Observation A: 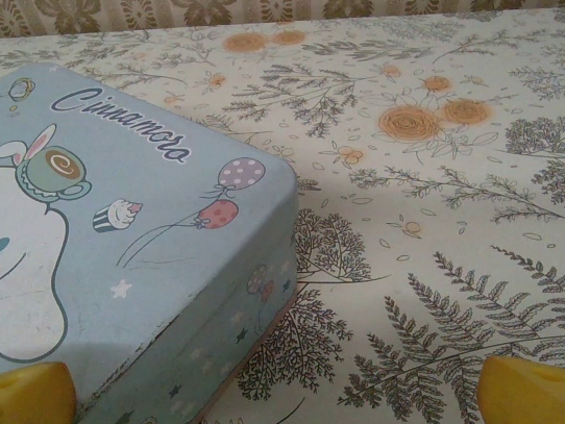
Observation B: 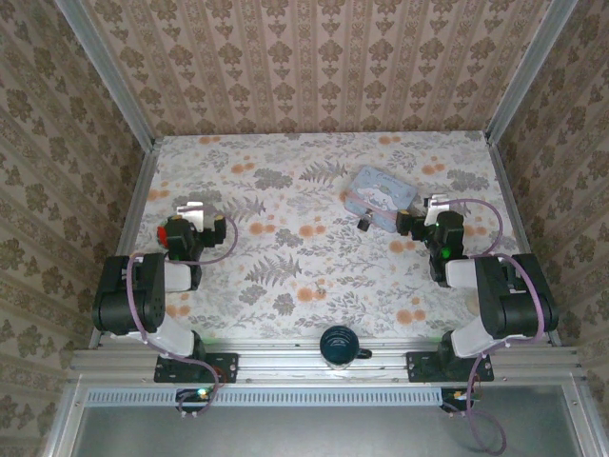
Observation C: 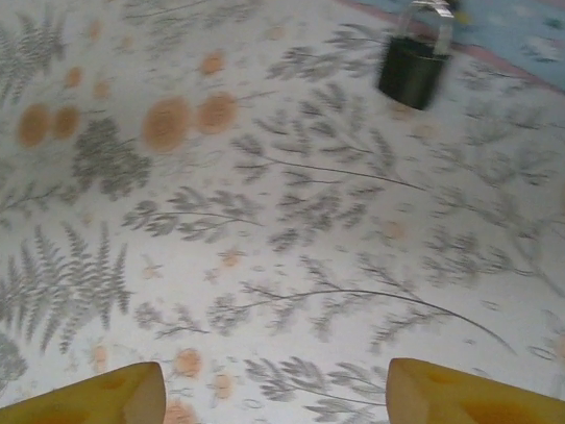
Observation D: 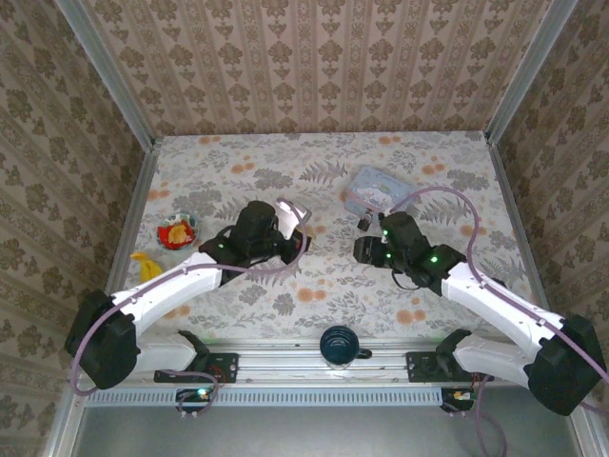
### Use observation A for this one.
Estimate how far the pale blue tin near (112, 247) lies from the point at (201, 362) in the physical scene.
1.9 inches.

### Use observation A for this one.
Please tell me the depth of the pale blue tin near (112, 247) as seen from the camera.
4.9 inches.

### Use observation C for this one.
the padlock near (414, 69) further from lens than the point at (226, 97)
No.

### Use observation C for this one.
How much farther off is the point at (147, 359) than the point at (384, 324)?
2.0 inches.

